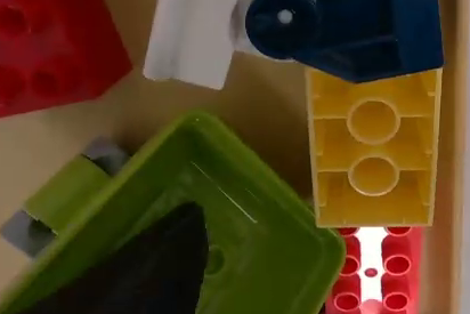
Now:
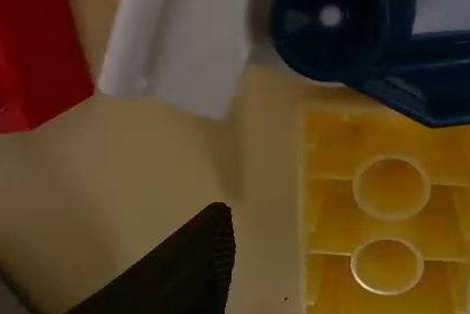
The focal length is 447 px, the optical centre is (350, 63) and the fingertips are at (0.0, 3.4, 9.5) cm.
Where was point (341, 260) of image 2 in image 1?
[341, 174]
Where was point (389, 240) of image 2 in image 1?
[374, 157]
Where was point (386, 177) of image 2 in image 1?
[369, 114]
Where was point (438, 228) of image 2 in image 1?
[407, 147]
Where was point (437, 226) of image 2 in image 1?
[406, 146]
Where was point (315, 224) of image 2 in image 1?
[322, 150]
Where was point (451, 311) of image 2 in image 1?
[420, 203]
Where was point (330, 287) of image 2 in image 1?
[335, 193]
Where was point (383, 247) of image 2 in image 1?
[370, 163]
